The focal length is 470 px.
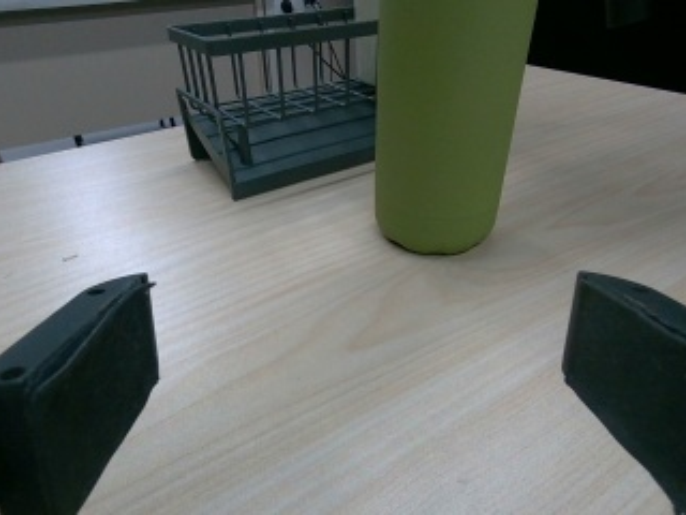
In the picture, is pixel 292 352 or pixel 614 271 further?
pixel 614 271

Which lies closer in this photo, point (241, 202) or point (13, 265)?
point (13, 265)

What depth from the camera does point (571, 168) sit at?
36.2 cm

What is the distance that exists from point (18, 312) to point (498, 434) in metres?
0.226

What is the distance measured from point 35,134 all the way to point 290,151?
137.3 cm

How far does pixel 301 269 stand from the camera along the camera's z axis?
0.251m

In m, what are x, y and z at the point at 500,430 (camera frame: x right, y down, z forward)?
(0.056, 0.061, 0.167)

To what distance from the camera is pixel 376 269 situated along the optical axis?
0.822 ft

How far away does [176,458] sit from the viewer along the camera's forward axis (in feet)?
0.515

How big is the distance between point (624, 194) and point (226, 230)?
0.268 metres

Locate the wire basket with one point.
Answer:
(284, 106)

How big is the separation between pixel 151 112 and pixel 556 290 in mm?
1549

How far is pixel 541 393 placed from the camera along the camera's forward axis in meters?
0.180

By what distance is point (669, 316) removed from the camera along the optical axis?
2.88 inches

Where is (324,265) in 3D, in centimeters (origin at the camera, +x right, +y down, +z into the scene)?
(-1.0, 0.4, 25.5)

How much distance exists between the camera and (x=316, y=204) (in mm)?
316

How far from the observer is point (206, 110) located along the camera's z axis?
327 mm

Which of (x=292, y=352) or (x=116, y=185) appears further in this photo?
(x=116, y=185)
